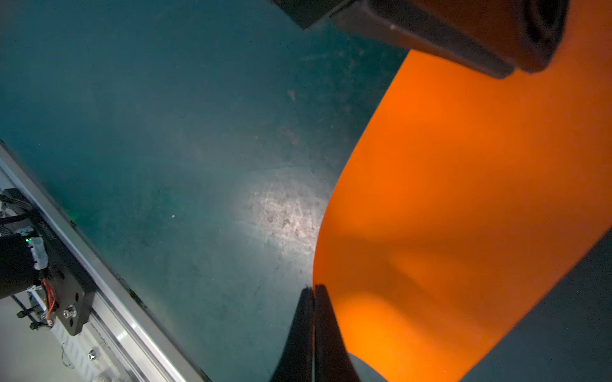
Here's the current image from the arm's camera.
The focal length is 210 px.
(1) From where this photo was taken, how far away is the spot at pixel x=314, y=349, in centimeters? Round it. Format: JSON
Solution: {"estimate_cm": 7}
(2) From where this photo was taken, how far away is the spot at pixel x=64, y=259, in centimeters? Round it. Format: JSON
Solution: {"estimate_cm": 24}
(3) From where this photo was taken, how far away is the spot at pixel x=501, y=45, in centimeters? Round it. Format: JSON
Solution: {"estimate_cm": 6}
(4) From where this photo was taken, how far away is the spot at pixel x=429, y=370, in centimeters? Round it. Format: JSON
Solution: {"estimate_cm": 12}
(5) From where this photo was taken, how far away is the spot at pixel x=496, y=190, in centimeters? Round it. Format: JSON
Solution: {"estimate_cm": 10}
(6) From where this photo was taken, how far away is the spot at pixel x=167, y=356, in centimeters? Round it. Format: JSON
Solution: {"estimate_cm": 19}
